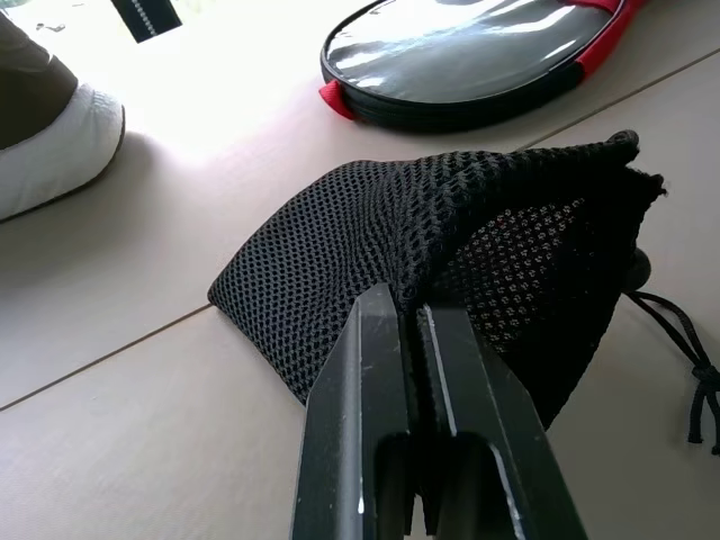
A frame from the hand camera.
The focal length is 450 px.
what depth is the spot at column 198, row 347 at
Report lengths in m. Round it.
Approximately 0.18 metres.
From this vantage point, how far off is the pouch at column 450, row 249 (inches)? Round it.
Approximately 3 inches.
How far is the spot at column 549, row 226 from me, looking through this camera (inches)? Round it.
Approximately 4 inches.
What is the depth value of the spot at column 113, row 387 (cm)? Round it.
Approximately 18 centimetres.
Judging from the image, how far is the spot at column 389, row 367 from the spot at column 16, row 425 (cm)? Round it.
Approximately 19 centimetres.
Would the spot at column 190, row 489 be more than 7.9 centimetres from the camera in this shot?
Yes.
